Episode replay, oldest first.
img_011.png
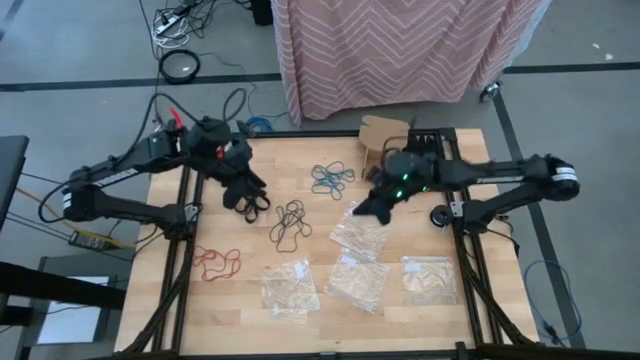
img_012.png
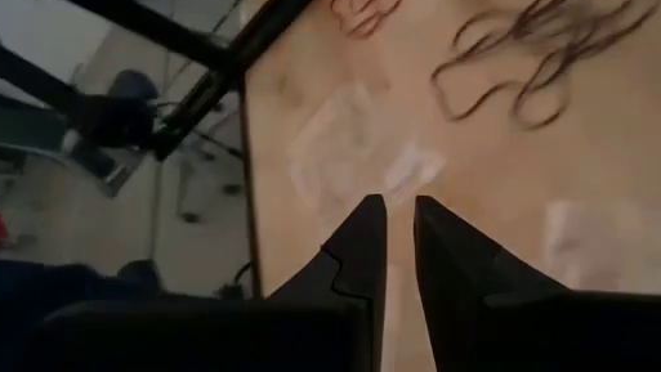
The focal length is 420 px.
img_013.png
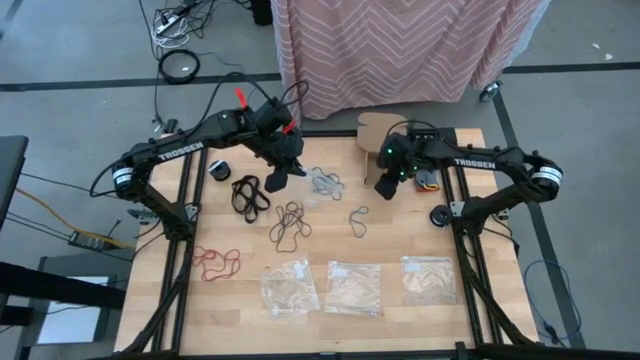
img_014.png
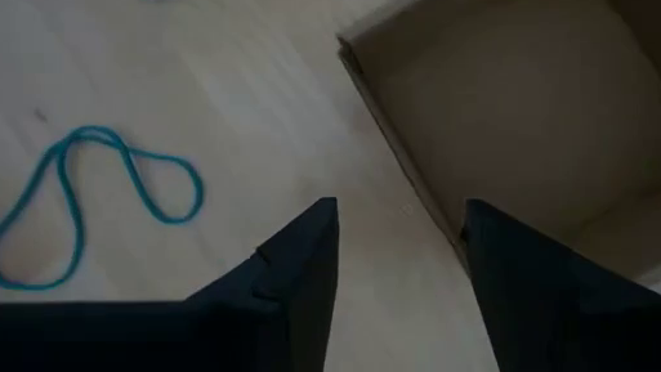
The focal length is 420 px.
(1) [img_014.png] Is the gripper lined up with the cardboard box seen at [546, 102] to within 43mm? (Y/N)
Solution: N.
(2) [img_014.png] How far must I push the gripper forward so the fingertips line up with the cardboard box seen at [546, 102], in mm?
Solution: 66
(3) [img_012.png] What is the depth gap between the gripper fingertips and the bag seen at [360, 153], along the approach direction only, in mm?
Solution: 315
